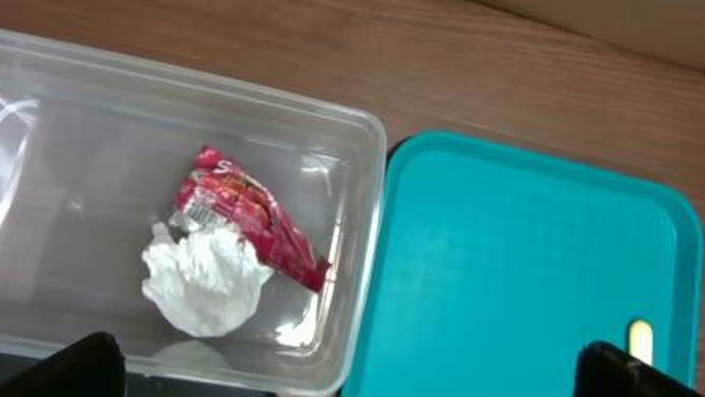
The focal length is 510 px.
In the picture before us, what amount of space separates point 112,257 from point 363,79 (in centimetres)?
25.5

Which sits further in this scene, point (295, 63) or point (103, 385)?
point (295, 63)

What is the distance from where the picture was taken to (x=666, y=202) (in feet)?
1.56

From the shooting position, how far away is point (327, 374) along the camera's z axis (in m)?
0.33

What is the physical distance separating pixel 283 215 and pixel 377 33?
0.631ft

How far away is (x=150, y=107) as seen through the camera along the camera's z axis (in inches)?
16.05

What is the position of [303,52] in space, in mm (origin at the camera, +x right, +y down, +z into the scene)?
(-44, -130, 451)

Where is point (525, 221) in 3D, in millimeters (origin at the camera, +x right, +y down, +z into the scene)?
(155, 20, 459)

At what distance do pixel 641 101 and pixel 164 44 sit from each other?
45.1 centimetres

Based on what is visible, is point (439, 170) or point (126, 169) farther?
point (439, 170)

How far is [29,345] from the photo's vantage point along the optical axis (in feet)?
0.97

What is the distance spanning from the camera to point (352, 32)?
46.1 cm

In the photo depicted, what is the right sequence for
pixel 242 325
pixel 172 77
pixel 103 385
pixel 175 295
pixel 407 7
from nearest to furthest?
pixel 103 385 → pixel 172 77 → pixel 175 295 → pixel 242 325 → pixel 407 7

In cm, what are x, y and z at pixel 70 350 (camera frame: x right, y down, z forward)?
(-4.6, 2.5, 8.3)

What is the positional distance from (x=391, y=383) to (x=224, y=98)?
260mm

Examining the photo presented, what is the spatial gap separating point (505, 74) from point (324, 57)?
17.2 centimetres

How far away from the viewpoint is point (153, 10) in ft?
1.43

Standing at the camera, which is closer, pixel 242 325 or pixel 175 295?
pixel 175 295

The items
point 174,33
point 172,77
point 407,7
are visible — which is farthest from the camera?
point 407,7

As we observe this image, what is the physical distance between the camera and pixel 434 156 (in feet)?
1.49

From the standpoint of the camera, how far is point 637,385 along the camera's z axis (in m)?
0.08

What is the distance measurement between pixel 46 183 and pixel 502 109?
1.286ft

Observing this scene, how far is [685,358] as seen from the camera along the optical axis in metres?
0.45
